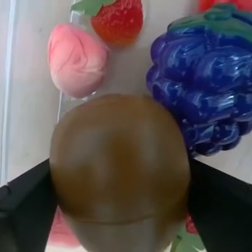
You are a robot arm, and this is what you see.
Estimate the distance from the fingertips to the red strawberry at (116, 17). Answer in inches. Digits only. 2.6
